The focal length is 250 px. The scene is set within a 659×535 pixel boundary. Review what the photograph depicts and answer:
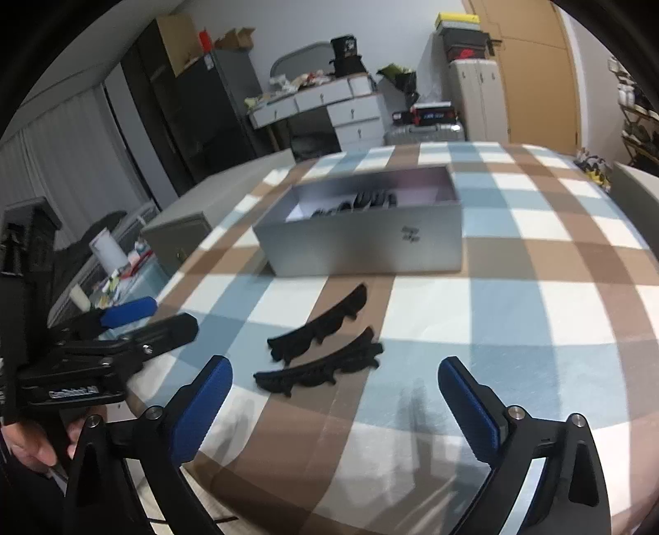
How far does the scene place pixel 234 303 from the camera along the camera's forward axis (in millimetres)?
254

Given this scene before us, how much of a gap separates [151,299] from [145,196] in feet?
11.336

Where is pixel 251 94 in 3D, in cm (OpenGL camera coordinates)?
(-73.3, 164.6, -164.3)

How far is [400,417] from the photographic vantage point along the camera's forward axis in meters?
0.129

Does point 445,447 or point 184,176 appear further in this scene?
point 184,176

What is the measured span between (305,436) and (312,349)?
0.067 metres

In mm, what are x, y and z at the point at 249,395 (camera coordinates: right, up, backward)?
(-64, -81, -167)

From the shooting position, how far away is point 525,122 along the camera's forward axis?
1.303 metres

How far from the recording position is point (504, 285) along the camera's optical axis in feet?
0.564

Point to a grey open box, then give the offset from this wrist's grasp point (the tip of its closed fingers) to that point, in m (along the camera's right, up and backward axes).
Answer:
(362,243), offset (0.020, 0.071, -0.075)

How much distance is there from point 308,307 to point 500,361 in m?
0.158

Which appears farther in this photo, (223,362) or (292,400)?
(292,400)

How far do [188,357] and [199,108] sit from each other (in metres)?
2.290

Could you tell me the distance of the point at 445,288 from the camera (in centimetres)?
19.0

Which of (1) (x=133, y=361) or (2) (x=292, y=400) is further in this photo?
(2) (x=292, y=400)

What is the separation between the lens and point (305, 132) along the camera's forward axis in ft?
6.470

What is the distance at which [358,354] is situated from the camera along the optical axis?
0.159 m

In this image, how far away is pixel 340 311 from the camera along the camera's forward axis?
195 millimetres
